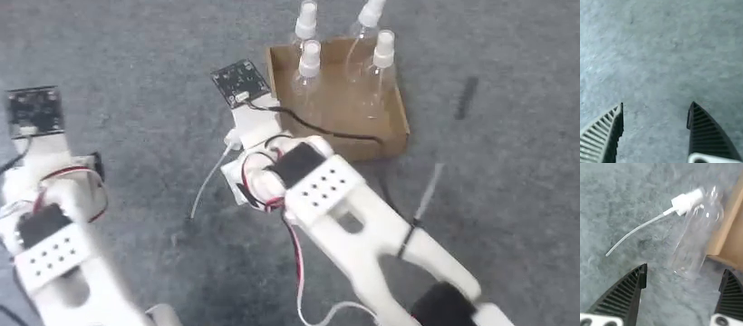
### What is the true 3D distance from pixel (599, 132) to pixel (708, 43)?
It's about 17 centimetres.

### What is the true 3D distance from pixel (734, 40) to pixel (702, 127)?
It's about 15 centimetres.

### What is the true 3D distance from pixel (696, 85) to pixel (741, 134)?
It's about 6 centimetres.

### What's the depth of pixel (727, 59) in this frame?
Pixel (727, 59) sits about 21 centimetres away.

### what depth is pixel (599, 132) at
That's 9 centimetres.

